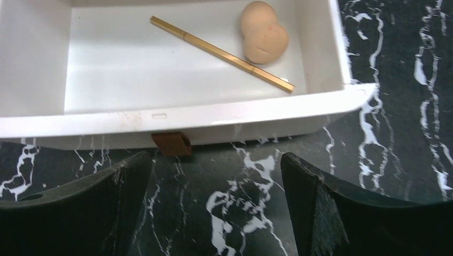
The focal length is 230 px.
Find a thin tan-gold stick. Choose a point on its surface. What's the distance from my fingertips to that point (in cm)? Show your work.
Where the fingertips would meet: pixel (214, 157), depth ≈ 14.9 cm
Thin tan-gold stick: pixel (254, 70), depth ≈ 22.2 cm
Forward = object depth − fingertip depth = 22.2 − 14.9 = 7.3 cm
Right of the fingertips ≈ 3.4 cm
Down from the fingertips ≈ -7.5 cm
Straight-line distance = √(forward² + right² + down²) = √(7.3² + 3.4² + (-7.5)²) = 11.0 cm
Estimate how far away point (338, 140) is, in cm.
21.0
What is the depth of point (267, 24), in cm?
19.8
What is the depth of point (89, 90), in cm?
23.0
